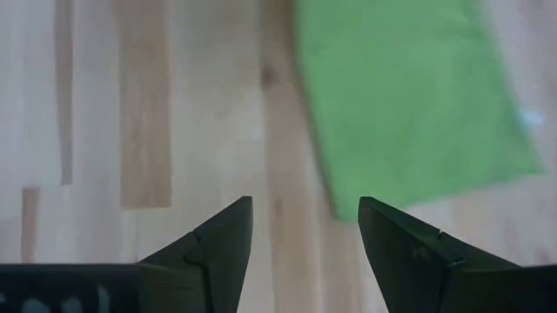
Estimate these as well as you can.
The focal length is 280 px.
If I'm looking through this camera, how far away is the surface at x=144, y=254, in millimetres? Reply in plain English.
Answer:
Measured from the camera, the surface at x=144, y=254 is 252 millimetres away.
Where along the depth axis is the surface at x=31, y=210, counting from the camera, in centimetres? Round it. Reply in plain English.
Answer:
Seen from the camera, the surface at x=31, y=210 lies at a depth of 25 centimetres.
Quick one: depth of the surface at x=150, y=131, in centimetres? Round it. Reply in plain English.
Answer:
The range from the camera to the surface at x=150, y=131 is 26 centimetres.
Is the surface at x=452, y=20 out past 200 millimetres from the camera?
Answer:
Yes
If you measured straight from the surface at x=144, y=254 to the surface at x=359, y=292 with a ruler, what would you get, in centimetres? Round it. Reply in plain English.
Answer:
The distance of the surface at x=144, y=254 from the surface at x=359, y=292 is about 20 centimetres.
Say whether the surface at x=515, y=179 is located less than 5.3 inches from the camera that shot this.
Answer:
No
